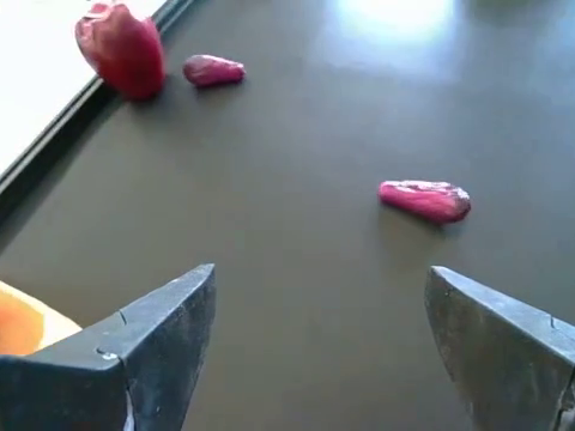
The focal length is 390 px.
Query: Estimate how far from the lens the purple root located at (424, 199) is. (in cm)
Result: Its depth is about 25.3 cm.
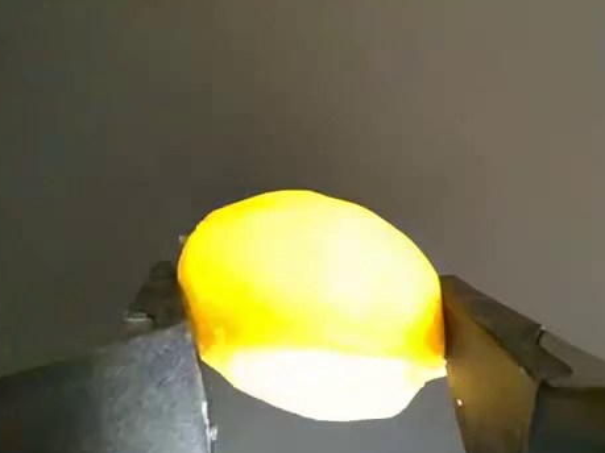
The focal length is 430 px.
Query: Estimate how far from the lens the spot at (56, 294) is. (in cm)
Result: Its depth is about 16.8 cm.
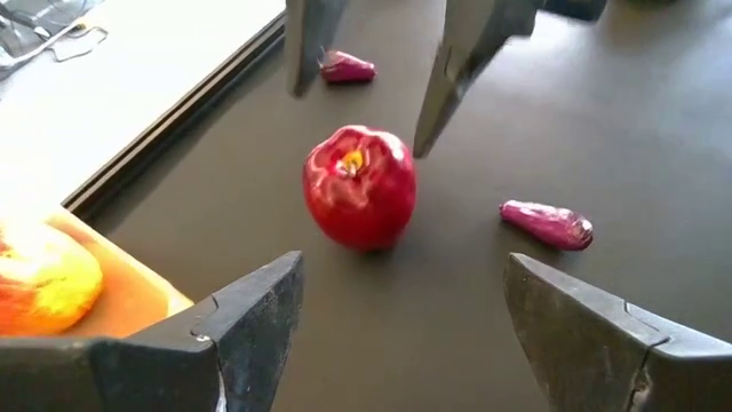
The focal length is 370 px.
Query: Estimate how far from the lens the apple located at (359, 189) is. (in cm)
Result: Its depth is about 20.4 cm.
